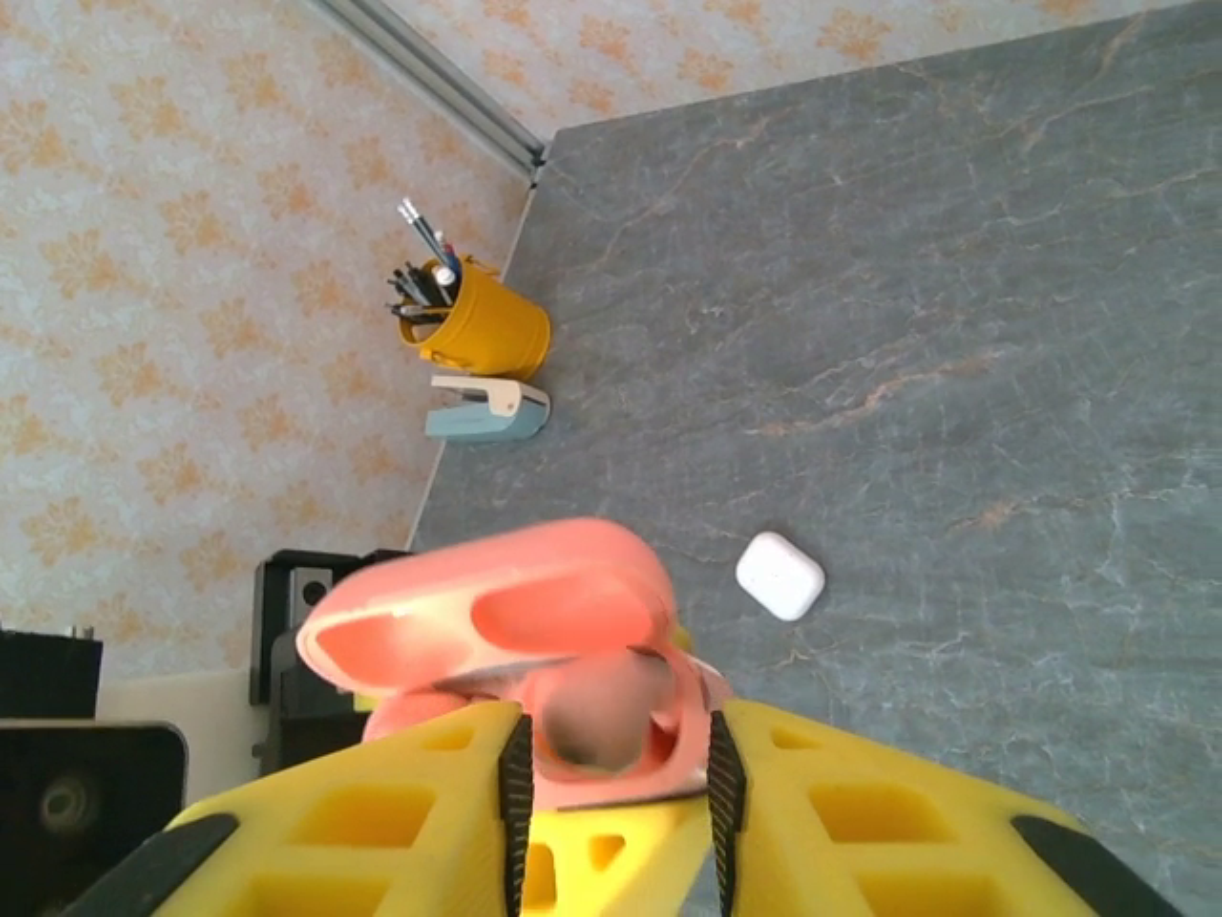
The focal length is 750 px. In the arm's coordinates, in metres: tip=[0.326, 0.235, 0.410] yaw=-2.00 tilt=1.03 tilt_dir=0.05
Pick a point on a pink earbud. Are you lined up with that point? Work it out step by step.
Pink earbud: pixel (602, 711)
Spot straight below the gripper: (687, 737)
Error right in the picture ≈ -0.008 m
Error up in the picture ≈ 0.004 m
Picture right, in the arm's axes = (cos(yaw), sin(yaw)) = (cos(-2.00), sin(-2.00)) = (-0.416, -0.909)
Picture up, in the arm's axes = (-sin(yaw), cos(yaw)) = (0.909, -0.416)
Move = error right × picture right + error up × picture up = -0.008 × (-0.416, -0.909) + 0.004 × (0.909, -0.416) = (0.007, 0.006) m
Goal = tip + move = (0.326, 0.235) + (0.007, 0.006) = (0.333, 0.241) m
Distance to move = √(0.007² + 0.006²) = 0.009 m
Lined up (within 0.02 m)? 0.009 < 0.02, so yes
